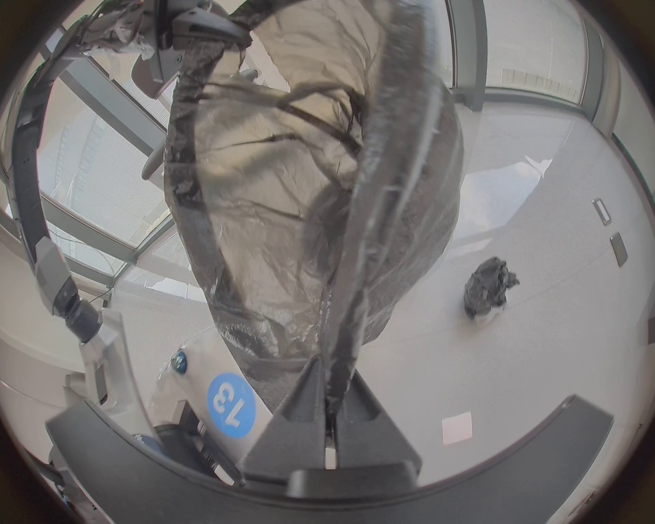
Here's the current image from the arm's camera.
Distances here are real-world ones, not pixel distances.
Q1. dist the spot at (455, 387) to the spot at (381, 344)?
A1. about 20.7cm

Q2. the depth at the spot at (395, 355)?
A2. about 36.4cm

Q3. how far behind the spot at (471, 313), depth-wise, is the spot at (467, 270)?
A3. about 8.7cm

